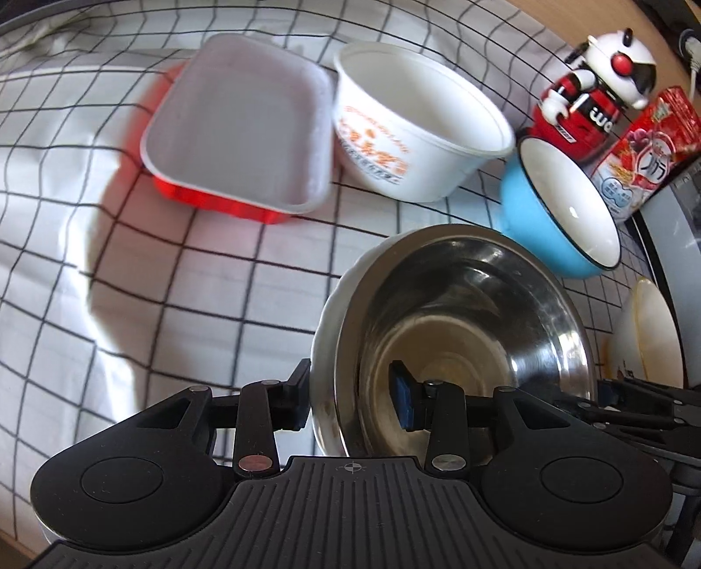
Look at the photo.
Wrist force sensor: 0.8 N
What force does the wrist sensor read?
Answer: The wrist force sensor reads 0.8 N.
From this vantage point, how far off is the steel bowl at pixel [473, 324]?
Answer: 191 millimetres
Depth reading at the checked cloth at pixel [110, 263]?
Answer: 151 millimetres
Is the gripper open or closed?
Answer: The gripper is open.
Give the range difference of the white paper bowl at pixel [416, 131] relative to the point at [332, 372].
Answer: 57 millimetres
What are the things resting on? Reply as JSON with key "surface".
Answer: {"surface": "white cloth with a dark grid pattern"}
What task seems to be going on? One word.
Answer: Stacking
How far away does the blue bowl at pixel [565, 206] sit from the point where this was shot?
Answer: 276 millimetres
